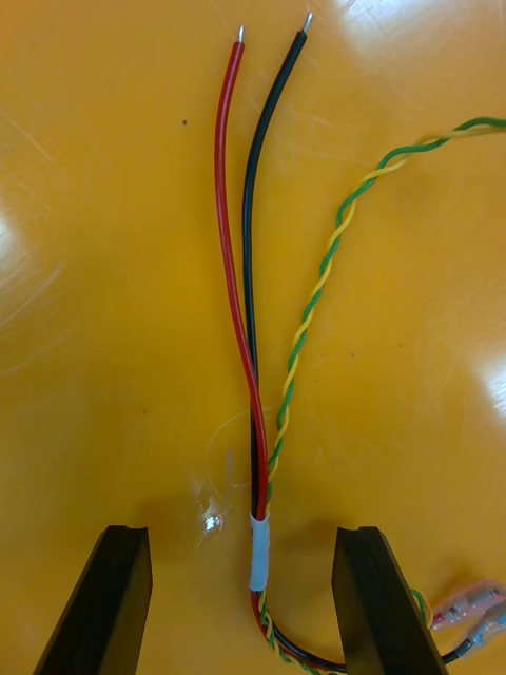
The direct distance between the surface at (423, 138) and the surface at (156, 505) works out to 101 mm.
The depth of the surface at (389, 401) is 97 mm.
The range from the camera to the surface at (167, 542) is 108 mm.
